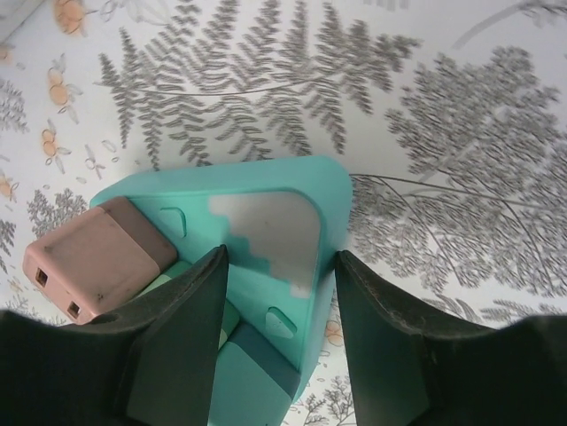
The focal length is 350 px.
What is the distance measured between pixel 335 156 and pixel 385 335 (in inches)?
4.13

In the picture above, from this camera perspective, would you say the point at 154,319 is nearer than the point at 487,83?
Yes

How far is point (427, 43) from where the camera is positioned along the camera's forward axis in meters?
0.14

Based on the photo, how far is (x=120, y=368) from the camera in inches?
2.17

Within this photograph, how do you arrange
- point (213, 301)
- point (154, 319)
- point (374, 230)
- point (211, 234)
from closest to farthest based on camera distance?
point (154, 319), point (213, 301), point (211, 234), point (374, 230)

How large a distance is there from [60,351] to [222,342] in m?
0.11

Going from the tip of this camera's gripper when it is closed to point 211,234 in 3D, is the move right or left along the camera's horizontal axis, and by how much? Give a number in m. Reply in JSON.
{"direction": "left", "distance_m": 0.030}

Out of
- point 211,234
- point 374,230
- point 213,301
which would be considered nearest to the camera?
point 213,301

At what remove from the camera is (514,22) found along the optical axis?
12.5cm

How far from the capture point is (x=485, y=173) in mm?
145

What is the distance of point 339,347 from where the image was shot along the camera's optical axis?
0.20 meters

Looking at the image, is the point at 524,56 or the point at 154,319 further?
the point at 524,56

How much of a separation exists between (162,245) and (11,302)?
0.23 meters

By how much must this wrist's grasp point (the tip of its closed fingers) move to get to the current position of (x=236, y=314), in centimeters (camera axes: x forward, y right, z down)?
(1.1, -2.1, 2.8)

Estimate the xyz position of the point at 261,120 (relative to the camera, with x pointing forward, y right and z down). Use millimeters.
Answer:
(168, -11, -44)

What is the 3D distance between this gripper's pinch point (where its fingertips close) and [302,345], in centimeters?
4.0

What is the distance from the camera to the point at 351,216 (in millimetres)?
170

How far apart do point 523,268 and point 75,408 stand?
172 millimetres

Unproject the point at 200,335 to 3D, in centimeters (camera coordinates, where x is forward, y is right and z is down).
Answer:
(9.9, -2.4, 3.5)

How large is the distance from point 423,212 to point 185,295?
0.11 m

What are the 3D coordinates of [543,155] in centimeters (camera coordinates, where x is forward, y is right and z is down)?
(13.7, 10.2, -2.2)

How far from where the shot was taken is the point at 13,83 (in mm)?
207

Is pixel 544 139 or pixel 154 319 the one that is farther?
pixel 544 139

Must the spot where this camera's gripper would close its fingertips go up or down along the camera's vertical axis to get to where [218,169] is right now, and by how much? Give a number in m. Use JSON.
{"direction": "up", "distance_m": 0.039}

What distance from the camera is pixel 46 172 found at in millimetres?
225

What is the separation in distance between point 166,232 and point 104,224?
2.5cm

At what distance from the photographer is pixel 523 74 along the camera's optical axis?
0.13 m
